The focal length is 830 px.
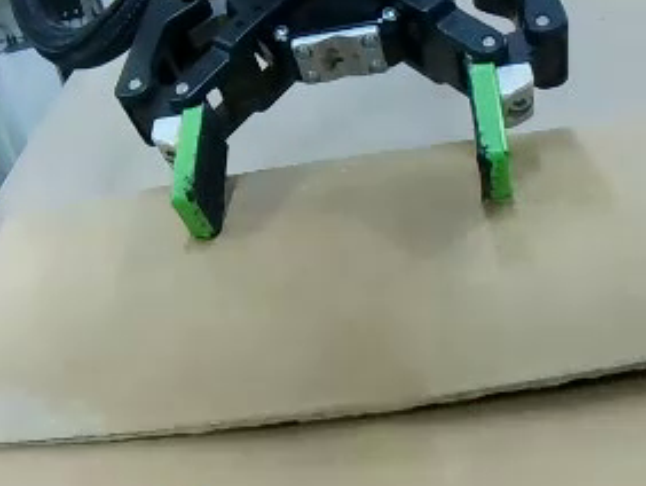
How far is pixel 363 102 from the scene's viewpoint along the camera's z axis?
21.74 inches

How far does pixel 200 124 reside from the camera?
263mm

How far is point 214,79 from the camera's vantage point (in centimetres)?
27.2

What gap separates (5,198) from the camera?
0.544 metres

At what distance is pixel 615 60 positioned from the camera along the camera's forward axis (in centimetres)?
55.1
